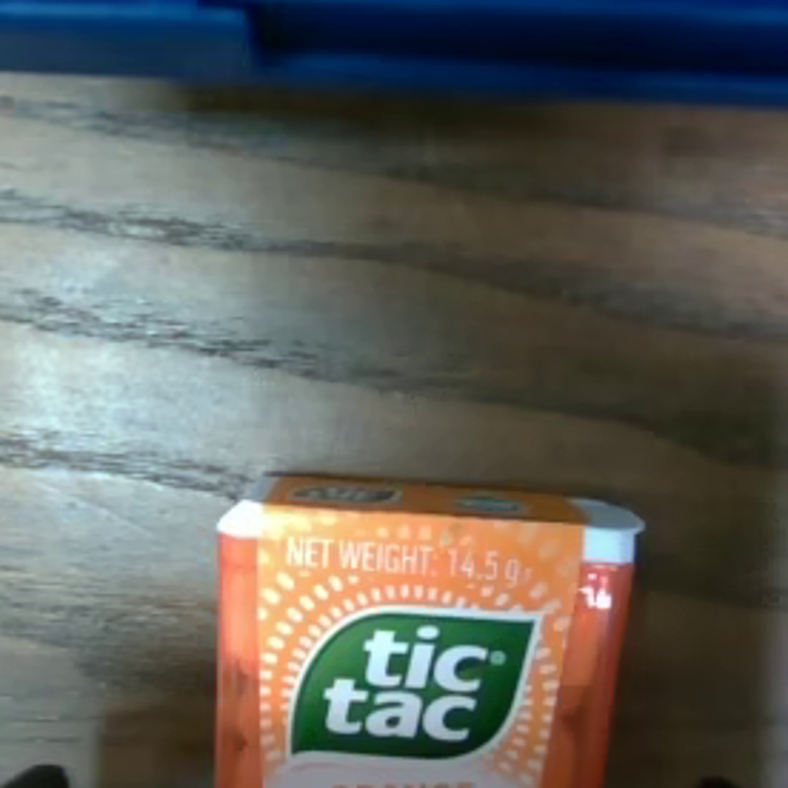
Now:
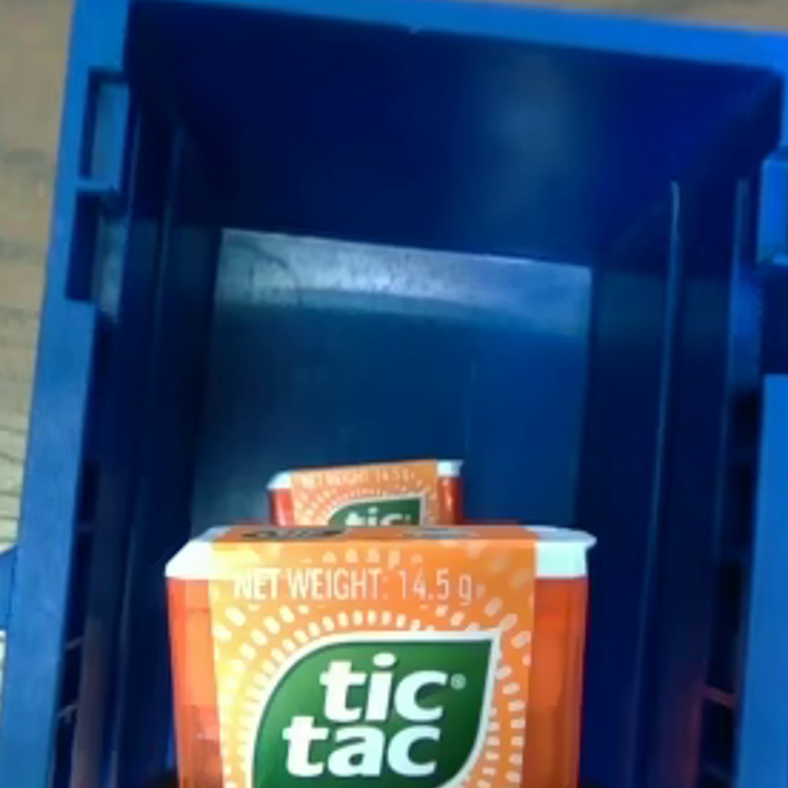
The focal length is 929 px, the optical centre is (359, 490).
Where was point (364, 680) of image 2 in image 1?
moved
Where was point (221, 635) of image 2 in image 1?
moved
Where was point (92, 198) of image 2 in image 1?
moved
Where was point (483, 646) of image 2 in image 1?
moved
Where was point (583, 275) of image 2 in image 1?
out of view
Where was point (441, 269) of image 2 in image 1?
out of view
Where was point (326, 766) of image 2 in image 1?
moved
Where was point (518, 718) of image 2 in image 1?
moved
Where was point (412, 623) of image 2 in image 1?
moved
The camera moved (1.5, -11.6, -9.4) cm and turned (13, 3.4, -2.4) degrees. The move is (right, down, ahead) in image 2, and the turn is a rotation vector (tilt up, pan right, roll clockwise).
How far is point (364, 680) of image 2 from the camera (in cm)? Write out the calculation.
Match in image 1: it moved, so can't triangulate
Depth ≈ 7.9 cm
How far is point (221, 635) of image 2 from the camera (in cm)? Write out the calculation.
Match in image 1: it moved, so can't triangulate
Depth ≈ 7.8 cm
